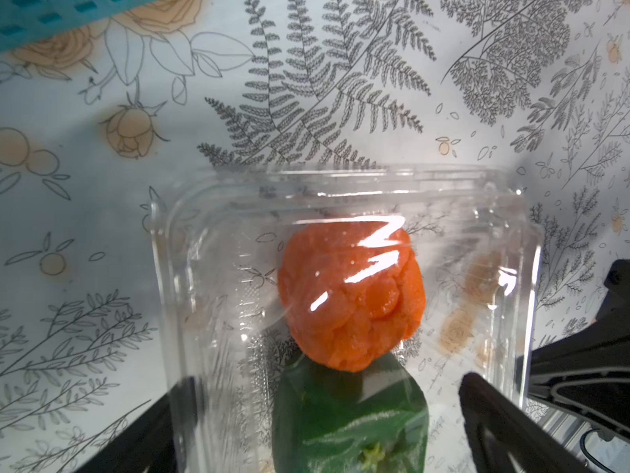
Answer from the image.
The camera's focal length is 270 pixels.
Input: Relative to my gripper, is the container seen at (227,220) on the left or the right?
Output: Left
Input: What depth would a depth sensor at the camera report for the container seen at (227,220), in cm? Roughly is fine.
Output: About 12 centimeters
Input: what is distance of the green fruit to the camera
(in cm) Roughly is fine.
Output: About 9 centimeters
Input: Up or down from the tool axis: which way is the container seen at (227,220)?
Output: Up
